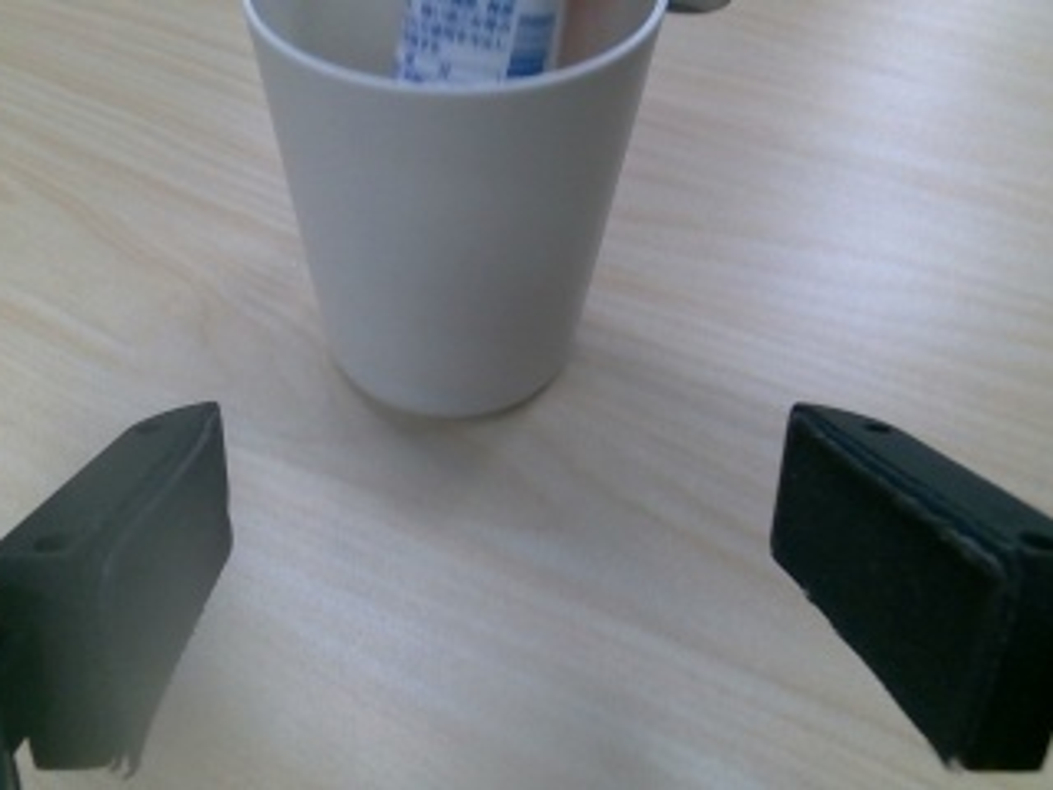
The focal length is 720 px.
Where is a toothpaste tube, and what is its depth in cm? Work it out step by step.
Location: (472, 41)
Endpoints: (399, 42), (557, 42)
Size in the image = 557 - 399 = 158 px
Physical size: about 2.8 cm
Depth = focal length * physical size / size in the image = 720 * 2.8 / 158 = 12.8 cm
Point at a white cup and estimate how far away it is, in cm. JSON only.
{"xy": [449, 179], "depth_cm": 12.1}
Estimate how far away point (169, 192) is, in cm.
24.5
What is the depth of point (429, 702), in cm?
14.9
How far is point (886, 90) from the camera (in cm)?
28.0
